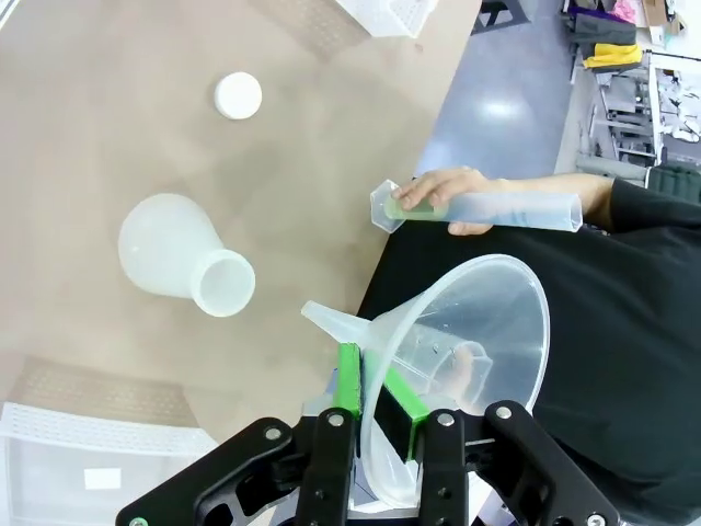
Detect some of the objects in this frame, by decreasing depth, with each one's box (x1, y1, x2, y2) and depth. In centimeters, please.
- yellow cloth: [584, 44, 643, 68]; 291.4 cm
- white bottle cap: [215, 72, 262, 119]; 38.9 cm

